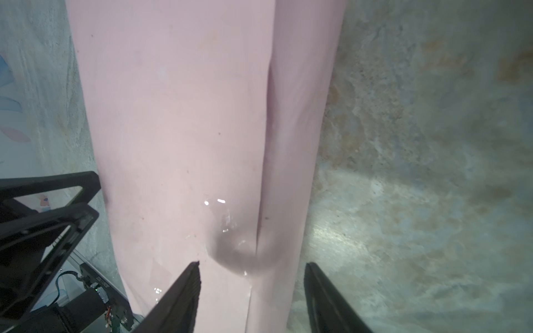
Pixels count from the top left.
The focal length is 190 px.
Which side would I find the pink sheet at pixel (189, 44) on relative to my fingers, left or right? Answer: left
How far should the end effector advance along its axis to be level with the pink sheet in metres? Just the number. Answer: 0.027
